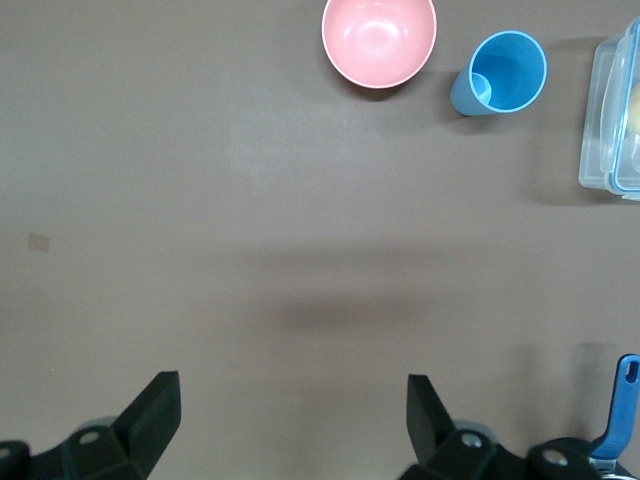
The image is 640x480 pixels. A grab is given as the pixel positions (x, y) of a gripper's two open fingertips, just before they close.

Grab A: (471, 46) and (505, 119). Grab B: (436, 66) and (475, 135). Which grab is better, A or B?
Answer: A

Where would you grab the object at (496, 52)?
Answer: [[464, 55], [497, 120]]

